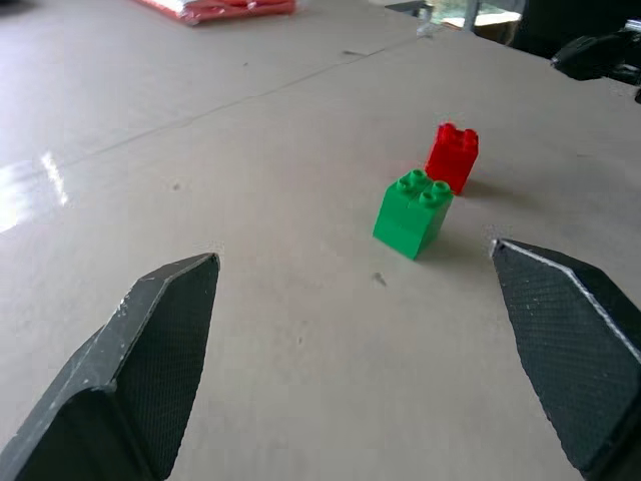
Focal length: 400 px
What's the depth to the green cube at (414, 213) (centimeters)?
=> Maybe 22.1 centimeters.
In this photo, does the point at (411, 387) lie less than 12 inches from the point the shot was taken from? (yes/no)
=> Yes.
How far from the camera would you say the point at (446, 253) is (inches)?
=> Estimated at 9.5 inches.
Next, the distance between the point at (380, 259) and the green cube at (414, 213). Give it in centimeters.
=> It's about 3.2 centimeters.
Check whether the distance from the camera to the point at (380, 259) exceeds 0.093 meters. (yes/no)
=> Yes.
